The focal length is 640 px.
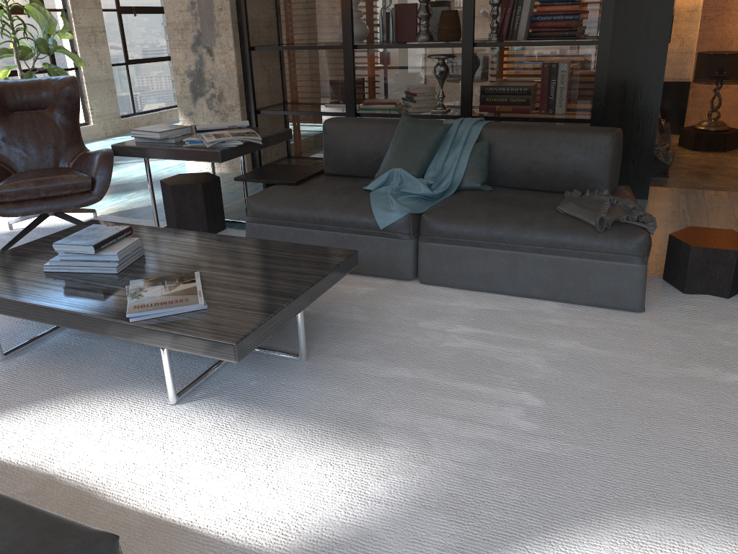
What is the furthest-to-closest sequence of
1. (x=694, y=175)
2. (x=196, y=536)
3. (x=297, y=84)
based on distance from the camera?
(x=694, y=175) > (x=297, y=84) > (x=196, y=536)

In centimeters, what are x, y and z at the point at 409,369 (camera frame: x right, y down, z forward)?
(15, 34, 238)

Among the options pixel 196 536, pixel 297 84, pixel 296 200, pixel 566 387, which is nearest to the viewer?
pixel 196 536

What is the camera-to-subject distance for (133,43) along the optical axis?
8.14 m

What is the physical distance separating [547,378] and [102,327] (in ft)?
5.11

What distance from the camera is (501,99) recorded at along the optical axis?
487 cm

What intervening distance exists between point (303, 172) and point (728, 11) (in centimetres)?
757

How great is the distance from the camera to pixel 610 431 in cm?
199

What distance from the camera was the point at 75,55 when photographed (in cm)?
636

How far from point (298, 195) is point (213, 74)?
2571 millimetres

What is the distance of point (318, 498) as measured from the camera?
1.75 m

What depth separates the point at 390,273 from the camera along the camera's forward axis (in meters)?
3.19

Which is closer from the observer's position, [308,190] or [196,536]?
[196,536]

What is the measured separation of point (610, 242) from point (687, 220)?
1596mm

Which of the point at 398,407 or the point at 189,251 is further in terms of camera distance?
the point at 189,251

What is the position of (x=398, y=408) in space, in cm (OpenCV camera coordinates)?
(10, 44, 215)

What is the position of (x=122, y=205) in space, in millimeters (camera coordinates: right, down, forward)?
(-1841, -535, 4766)

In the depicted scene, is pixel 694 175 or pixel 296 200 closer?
pixel 296 200

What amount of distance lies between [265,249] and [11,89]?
99.0 inches

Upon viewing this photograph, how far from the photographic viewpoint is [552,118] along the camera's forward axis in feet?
14.9

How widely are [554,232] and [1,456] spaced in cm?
225

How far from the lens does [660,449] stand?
1.90 meters

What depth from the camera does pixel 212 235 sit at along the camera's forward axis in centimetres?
295
